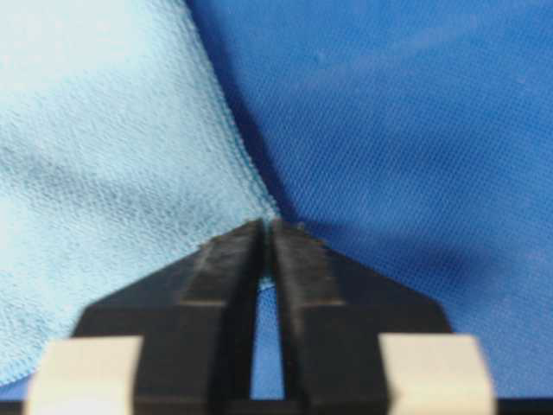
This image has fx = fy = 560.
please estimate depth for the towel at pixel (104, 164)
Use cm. approx. 17.1 cm
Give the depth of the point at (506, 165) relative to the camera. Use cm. approx. 16.5 cm
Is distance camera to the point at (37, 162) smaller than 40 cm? yes
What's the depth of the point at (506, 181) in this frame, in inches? approx. 6.5 in
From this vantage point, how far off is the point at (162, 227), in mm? approx. 170 mm
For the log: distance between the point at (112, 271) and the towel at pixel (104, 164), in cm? approx. 3.2 cm
